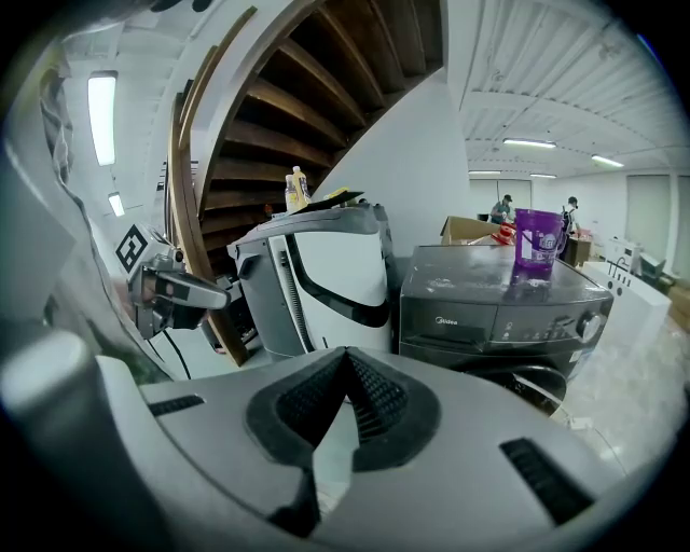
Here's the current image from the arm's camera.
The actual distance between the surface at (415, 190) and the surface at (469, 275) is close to 139.5 cm.
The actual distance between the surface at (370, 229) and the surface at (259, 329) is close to 73.9 cm.
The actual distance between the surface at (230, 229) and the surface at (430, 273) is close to 175.6 cm.
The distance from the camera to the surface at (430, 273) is 43.6 cm.
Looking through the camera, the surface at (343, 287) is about 57.7 cm away.
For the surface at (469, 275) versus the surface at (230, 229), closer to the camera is the surface at (469, 275).
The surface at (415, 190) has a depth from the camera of 144.8 cm.
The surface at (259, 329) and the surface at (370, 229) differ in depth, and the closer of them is the surface at (370, 229).
